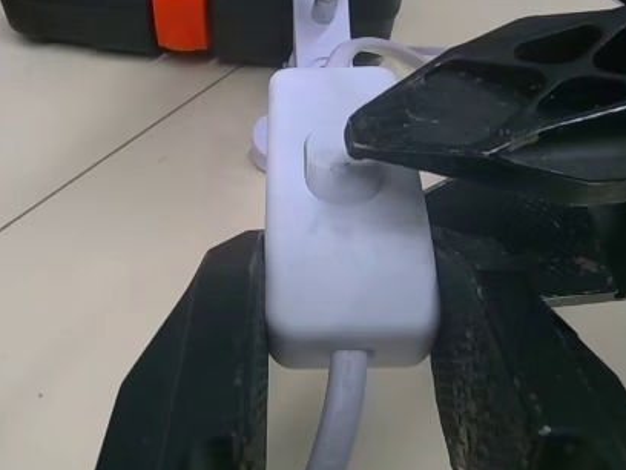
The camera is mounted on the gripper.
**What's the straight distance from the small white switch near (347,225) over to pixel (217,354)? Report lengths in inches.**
1.1 inches

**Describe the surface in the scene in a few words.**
Pale, smooth surface with a dark seam line

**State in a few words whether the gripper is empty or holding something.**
Holding something

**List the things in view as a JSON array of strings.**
["white oblong switch box with a round button", "white cord", "black gripper fingers", "black object with an orange patch", "pale surface"]

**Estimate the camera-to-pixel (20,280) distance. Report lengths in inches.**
8.8 inches

